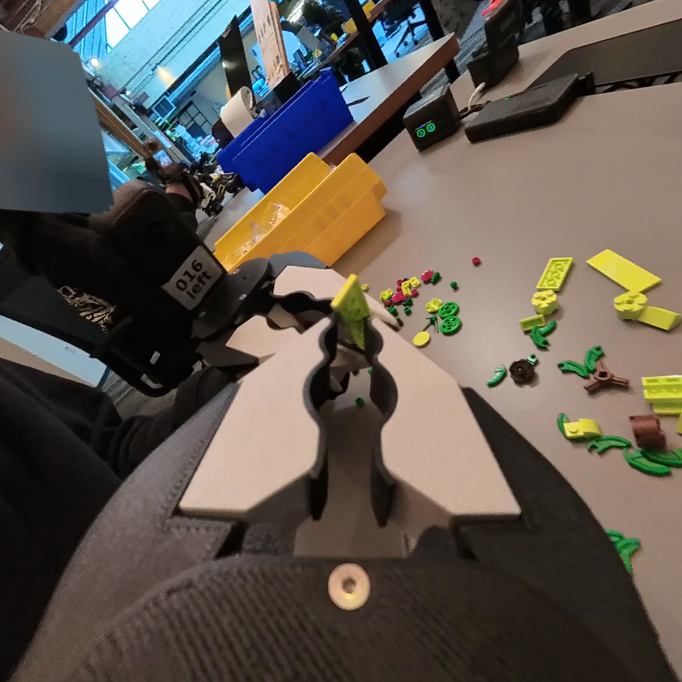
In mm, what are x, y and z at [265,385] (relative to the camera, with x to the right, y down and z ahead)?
(-20, 12, 95)

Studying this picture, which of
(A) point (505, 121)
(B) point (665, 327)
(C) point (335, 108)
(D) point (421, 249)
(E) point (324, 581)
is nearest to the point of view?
(E) point (324, 581)

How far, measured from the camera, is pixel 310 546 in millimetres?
254

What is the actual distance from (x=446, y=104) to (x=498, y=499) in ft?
2.034

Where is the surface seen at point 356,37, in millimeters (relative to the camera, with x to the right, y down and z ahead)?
(168, -2949, 3410)

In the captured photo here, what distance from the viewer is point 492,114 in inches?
18.23

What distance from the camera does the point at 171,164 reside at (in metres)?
1.180

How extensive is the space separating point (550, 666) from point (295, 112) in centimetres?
88.6

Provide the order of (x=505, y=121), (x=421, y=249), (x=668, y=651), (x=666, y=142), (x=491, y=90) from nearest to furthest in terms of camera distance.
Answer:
1. (x=668, y=651)
2. (x=666, y=142)
3. (x=421, y=249)
4. (x=505, y=121)
5. (x=491, y=90)

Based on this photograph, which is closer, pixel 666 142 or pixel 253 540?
pixel 253 540

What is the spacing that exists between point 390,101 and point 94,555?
858 mm

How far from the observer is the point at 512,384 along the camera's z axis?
0.234 metres

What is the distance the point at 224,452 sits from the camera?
7.5 centimetres

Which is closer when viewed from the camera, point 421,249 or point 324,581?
point 324,581

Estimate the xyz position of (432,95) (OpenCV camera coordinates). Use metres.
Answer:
(0.147, -0.387, 0.548)

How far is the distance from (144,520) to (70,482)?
28.3 centimetres

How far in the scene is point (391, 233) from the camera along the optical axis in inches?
18.91

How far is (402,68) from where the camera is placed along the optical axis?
0.818 metres

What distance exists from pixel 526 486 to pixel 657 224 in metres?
0.282

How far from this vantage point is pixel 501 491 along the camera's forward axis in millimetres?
66

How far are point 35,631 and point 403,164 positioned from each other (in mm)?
690

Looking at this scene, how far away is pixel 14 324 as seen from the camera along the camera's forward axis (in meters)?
3.285
